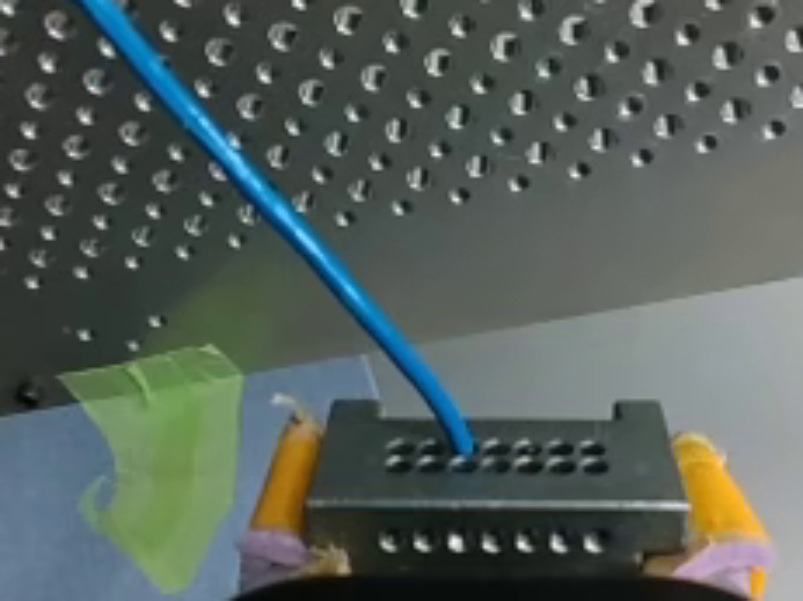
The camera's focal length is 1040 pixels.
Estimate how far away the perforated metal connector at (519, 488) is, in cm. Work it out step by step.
Real span ~ 3.9 cm
Endpoints: (314, 488), (679, 488)
Span in the image = 679 - 314 = 365 px
Distance = focal length * real span / span in the image = 1040 * 3.9 / 365 = 11.1 cm
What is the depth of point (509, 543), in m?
0.112
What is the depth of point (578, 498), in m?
0.110
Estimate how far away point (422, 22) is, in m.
0.295
